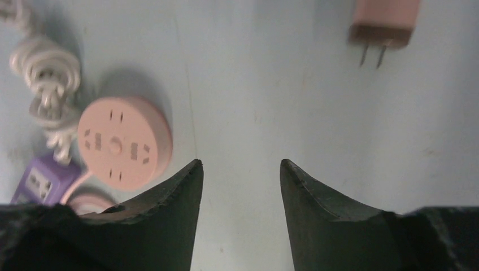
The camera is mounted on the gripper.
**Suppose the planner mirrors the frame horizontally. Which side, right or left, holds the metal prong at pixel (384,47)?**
left

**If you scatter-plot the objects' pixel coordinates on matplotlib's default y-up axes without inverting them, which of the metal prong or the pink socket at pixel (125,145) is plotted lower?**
the metal prong

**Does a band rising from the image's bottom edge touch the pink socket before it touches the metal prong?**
yes

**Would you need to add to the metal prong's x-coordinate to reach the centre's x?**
no

